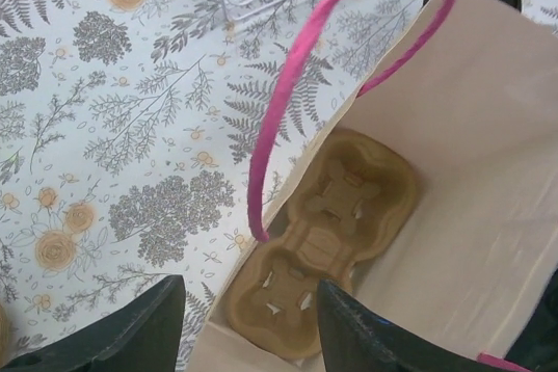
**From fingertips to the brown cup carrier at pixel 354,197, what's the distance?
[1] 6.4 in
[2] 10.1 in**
[2] 10.1 in

